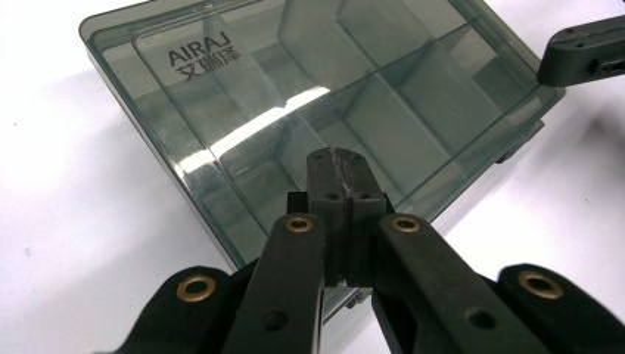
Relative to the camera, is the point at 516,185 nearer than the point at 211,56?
No
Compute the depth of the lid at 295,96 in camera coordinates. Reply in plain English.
Close to 181 millimetres.
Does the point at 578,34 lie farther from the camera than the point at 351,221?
Yes
